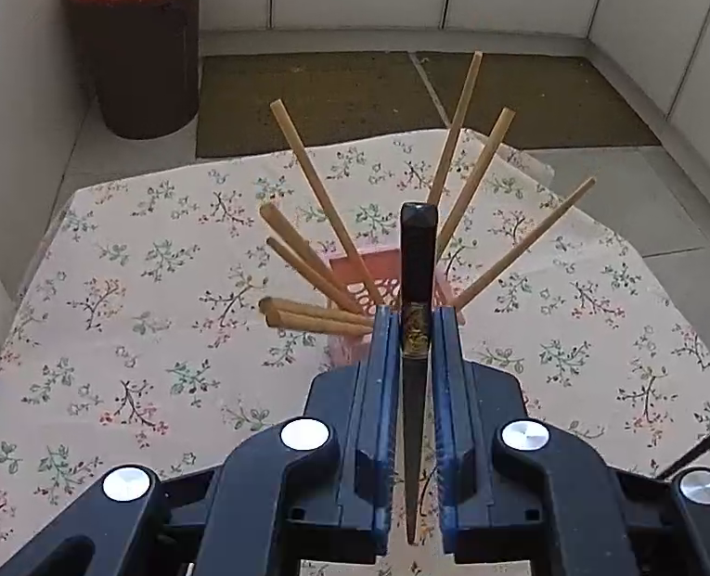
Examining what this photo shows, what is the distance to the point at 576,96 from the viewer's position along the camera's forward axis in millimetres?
1244

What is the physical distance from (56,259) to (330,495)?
505mm

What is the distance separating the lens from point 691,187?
1051 millimetres

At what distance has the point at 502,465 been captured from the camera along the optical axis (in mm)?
79

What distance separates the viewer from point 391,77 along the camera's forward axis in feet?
4.030

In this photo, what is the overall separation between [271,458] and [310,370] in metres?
0.373

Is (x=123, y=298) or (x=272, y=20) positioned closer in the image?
(x=123, y=298)

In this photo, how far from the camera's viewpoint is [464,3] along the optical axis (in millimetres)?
1197

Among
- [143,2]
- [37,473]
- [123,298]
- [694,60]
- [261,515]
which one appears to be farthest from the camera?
[694,60]

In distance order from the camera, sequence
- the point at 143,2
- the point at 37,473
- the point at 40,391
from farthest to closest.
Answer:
the point at 143,2
the point at 40,391
the point at 37,473

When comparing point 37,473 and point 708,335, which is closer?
point 37,473

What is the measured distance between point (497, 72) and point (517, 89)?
79mm

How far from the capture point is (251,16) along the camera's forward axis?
1155 millimetres

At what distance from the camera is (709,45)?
879 millimetres

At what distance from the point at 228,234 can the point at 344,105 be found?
0.705m

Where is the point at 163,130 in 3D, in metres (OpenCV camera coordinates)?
(-0.379, -0.293, 1.046)

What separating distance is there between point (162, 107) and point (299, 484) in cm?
106.0

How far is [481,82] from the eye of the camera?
124.7cm

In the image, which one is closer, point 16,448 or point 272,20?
point 16,448

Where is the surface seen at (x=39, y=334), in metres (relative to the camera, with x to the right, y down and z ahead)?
(-0.274, 0.051, 0.444)

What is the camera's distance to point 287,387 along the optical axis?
43.7 centimetres

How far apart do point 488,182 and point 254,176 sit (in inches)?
9.79

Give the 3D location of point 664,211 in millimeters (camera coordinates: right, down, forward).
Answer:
(603, -133, 999)
